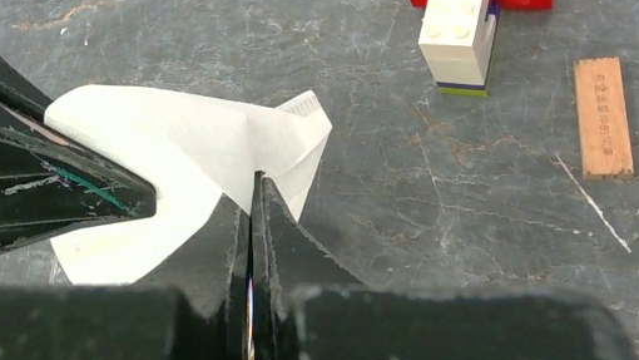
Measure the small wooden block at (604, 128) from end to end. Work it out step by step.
Real span ≈ 7.4 cm
Edges: (598, 59), (609, 177)
Apparent span = sqrt((609 - 598)^2 + (177 - 59)^2) = 119 px
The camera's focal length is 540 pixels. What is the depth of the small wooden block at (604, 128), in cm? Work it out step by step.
Distance = focal length * real span / apparent span = 540 * 7.4 / 119 = 33.6 cm
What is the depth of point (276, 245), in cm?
9.4
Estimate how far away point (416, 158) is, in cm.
38.2
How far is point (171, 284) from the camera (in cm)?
7.8
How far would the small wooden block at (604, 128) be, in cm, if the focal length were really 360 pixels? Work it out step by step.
Distance = focal length * real span / apparent span = 360 * 7.4 / 119 = 22.4 cm
